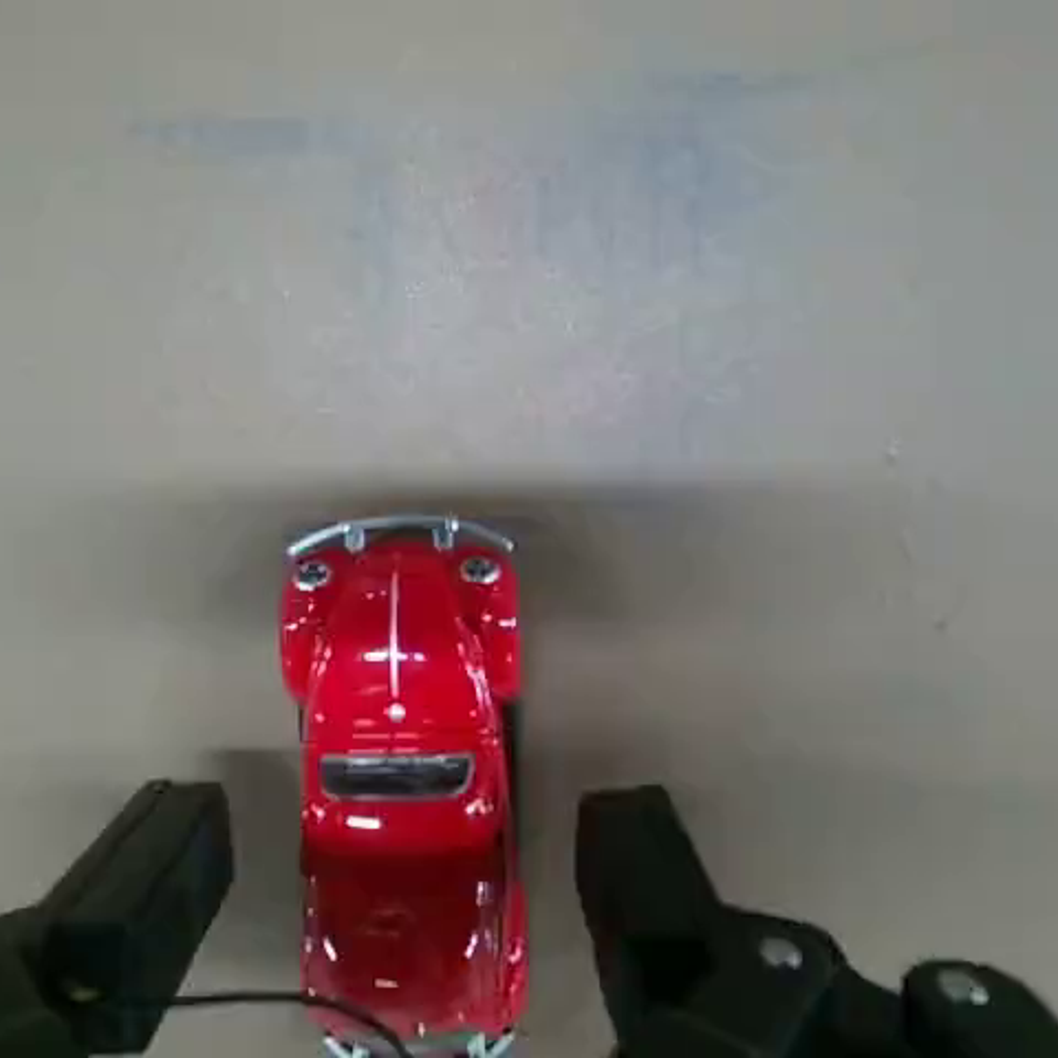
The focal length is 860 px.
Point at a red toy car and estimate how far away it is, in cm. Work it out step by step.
Location: (402, 651)
Edge pixels: (301, 790), (513, 785)
Size in the image = sqrt((513 - 301)**2 + (790 - 785)**2) = 212 px
Real size ~ 3.5 cm
Depth = focal length * real size / size in the image = 860 * 3.5 / 212 = 14.2 cm
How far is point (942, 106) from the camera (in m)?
0.158
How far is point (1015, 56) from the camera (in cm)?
15.6
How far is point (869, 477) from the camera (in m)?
0.167
